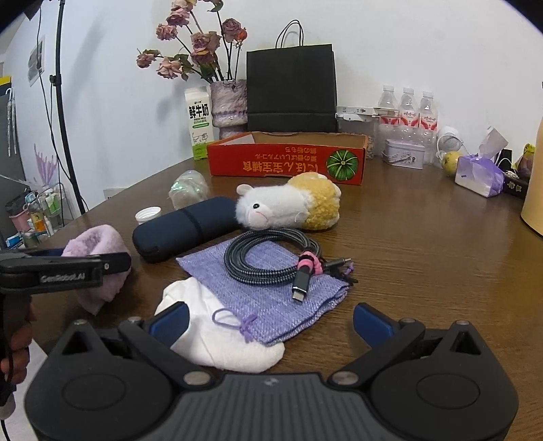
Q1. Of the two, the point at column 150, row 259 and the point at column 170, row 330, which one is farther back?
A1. the point at column 150, row 259

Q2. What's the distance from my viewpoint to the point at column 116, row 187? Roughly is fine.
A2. 116 cm

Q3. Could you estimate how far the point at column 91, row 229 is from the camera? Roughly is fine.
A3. 22 cm

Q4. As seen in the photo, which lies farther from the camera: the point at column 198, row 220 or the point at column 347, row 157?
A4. the point at column 347, row 157

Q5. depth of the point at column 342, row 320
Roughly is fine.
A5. 18 cm

